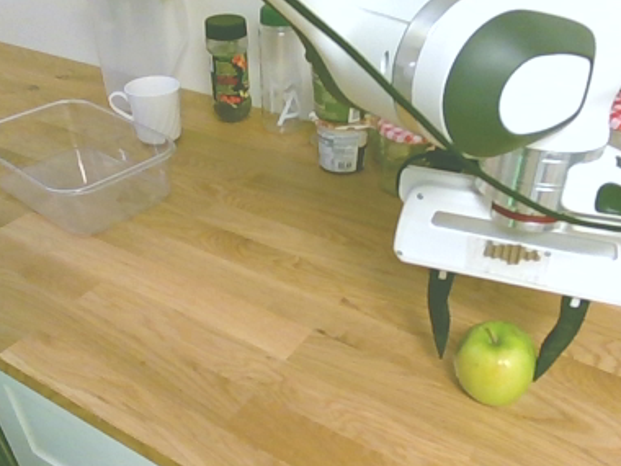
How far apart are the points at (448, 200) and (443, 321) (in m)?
0.119
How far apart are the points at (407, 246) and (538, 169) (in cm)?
13.0
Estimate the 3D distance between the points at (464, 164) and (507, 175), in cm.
5.0
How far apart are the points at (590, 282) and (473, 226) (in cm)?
9.8
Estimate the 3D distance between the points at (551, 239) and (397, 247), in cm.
12.1
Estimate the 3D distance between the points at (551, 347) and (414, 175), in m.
0.187
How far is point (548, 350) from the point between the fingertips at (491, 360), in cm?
5.6
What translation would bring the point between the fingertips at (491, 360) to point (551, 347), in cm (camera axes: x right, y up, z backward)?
3.9, 1.6, 4.2
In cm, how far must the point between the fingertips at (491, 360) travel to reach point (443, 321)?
6.1
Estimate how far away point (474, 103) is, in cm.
35.2
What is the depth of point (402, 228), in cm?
52.8
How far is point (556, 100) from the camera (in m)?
0.369
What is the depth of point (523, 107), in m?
0.361
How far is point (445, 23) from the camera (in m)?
0.357
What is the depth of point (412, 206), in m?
0.515
